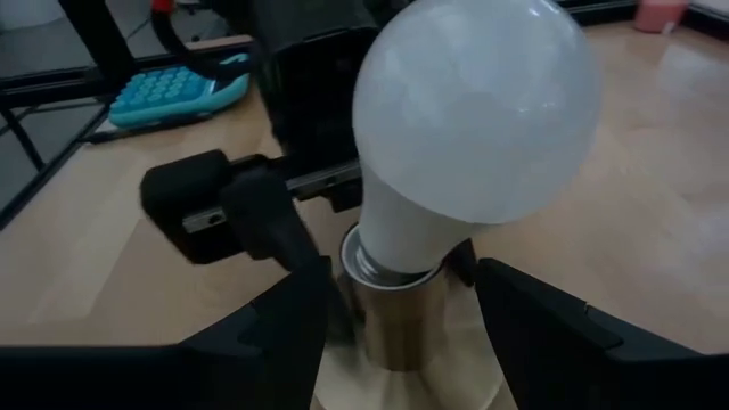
### If something were placed exactly halfway between the teal calculator and the metal socket cylinder seen at <399, 297>, would it appear to the left of the teal calculator?
no

### Would moving the gripper right in the camera's view bring it closer to the teal calculator?
no

### Suppose the metal socket cylinder seen at <399, 297> and the bulb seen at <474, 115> were aligned directly in front of the lens, one behind the other. Which would be hidden, the metal socket cylinder seen at <399, 297> or the bulb?
the metal socket cylinder

### To touch the bulb, would the camera have to travel farther than the metal socket cylinder seen at <399, 297> is from it?
no

### If we cropped this photo down to only its left half, would the bulb still be in it?
no

